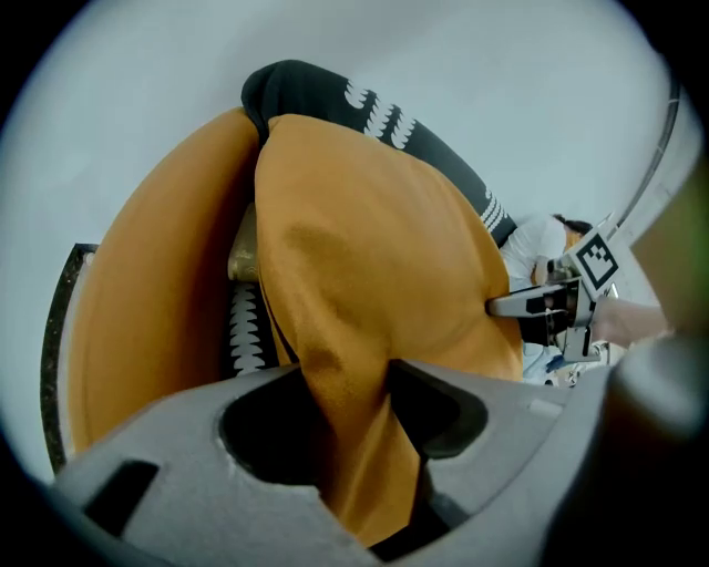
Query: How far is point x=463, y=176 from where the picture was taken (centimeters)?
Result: Around 44 centimeters.
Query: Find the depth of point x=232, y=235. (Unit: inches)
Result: Depth: 8 inches.
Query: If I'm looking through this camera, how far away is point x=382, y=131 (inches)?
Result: It's about 12 inches away.
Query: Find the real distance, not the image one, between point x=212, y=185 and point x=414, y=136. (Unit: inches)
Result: Roughly 17 inches in a straight line.
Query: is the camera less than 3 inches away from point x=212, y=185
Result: No.
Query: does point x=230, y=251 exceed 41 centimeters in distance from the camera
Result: No.
